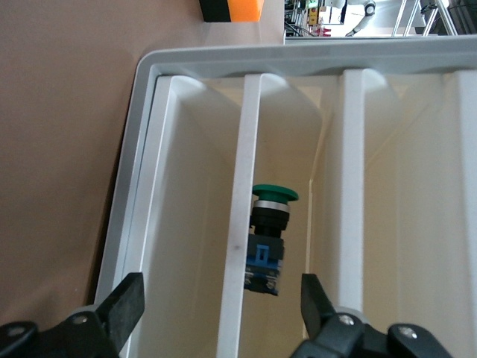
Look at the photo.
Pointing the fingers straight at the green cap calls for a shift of 33 mm to the right and 49 mm up.
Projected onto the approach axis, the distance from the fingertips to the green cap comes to 57 mm.
